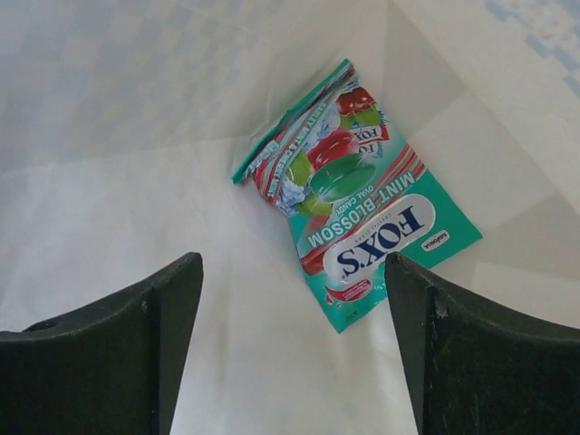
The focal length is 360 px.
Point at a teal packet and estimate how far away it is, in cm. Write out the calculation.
Location: (362, 218)
Endpoints: (294, 239), (412, 149)
Apparent size = √((412 - 294)² + (239 - 149)²) = 148 px
Actual size ≈ 10.9 cm
Depth = focal length · actual size / apparent size = 360 · 10.9 / 148 = 26.5 cm
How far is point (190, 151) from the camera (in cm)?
28.6
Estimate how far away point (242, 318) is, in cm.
24.9
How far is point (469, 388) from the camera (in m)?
0.078
